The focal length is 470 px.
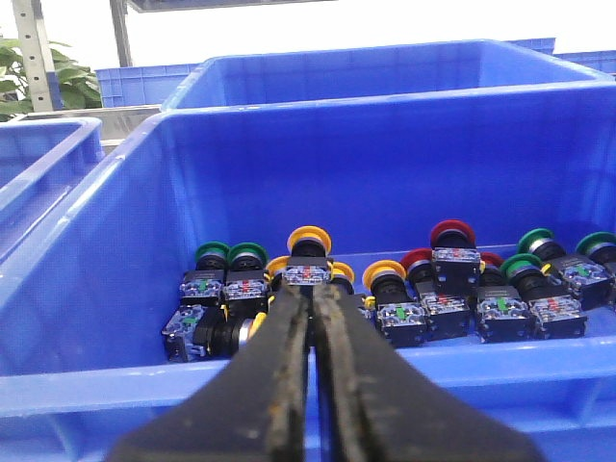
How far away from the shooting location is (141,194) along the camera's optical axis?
1.110ft

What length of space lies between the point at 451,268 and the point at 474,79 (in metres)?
0.418

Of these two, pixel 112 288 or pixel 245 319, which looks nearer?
pixel 112 288

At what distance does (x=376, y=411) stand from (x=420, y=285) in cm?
34.3

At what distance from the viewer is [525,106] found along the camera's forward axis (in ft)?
1.379

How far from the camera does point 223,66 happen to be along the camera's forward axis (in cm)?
68.7

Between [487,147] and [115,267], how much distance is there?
33.0 centimetres

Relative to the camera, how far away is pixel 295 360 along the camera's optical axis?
0.080m

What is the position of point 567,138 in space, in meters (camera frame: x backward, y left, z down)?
(-0.435, -0.235, -0.066)

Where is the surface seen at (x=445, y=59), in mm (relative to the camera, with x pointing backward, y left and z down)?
(-680, -194, -217)

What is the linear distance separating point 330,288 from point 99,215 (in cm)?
20.3

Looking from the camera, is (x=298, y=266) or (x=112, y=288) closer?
(x=112, y=288)

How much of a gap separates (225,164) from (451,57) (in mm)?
412

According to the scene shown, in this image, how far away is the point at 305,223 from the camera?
1.517 ft

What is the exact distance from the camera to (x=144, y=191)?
0.345 metres

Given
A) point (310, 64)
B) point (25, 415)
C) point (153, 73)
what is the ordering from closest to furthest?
point (25, 415) → point (310, 64) → point (153, 73)

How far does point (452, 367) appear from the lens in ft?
0.515

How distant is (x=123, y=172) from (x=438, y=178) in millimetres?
278

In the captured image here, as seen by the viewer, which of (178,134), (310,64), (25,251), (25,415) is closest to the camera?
(25,415)

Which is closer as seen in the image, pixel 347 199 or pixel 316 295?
pixel 316 295

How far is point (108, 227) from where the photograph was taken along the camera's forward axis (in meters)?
0.280

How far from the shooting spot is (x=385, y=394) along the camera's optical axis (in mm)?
68

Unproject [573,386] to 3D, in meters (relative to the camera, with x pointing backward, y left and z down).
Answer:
(-0.171, -0.094, 0.062)
